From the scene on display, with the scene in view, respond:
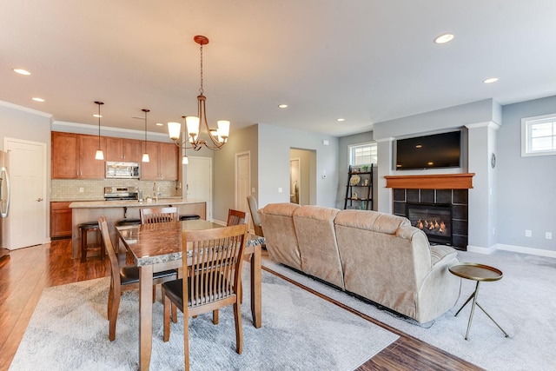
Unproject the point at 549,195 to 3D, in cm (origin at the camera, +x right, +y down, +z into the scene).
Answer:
(450, 16, 438)

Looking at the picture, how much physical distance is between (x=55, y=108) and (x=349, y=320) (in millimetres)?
5931

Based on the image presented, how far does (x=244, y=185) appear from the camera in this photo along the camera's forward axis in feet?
22.0

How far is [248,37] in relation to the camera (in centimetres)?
255

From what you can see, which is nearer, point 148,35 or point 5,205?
point 148,35

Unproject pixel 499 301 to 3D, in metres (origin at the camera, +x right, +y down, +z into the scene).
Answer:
(2.32, 1.21, 2.76)

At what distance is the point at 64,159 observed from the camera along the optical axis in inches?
233

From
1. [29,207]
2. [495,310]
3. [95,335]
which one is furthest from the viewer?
[29,207]

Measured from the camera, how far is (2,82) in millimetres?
3645

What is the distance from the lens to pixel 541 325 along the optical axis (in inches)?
90.7

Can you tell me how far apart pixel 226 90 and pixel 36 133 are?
160 inches

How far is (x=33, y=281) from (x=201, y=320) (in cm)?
252

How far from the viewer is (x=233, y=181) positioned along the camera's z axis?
7062 millimetres

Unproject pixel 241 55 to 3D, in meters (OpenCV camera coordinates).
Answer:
(-0.40, -1.43, 2.90)

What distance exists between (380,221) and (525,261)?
3547 millimetres

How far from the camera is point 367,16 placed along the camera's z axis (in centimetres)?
223

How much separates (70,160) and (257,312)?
241 inches

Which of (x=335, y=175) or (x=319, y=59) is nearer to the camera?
(x=319, y=59)

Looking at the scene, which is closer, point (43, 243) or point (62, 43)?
point (62, 43)

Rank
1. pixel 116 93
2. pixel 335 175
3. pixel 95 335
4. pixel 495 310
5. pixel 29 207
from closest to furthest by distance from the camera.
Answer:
1. pixel 95 335
2. pixel 495 310
3. pixel 116 93
4. pixel 29 207
5. pixel 335 175

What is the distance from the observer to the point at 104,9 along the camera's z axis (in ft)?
6.98

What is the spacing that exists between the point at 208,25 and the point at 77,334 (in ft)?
9.28

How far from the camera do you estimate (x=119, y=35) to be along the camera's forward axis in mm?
2494
